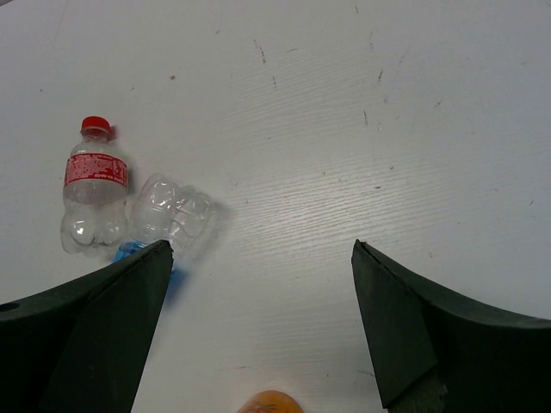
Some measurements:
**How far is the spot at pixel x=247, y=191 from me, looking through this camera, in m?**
0.344

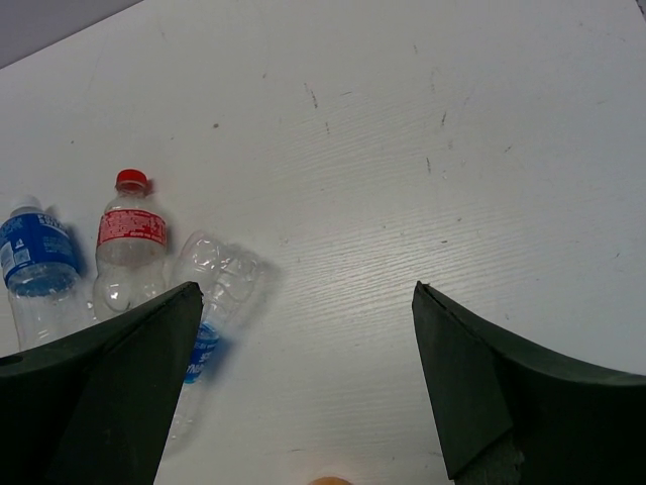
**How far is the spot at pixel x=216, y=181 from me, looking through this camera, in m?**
0.406

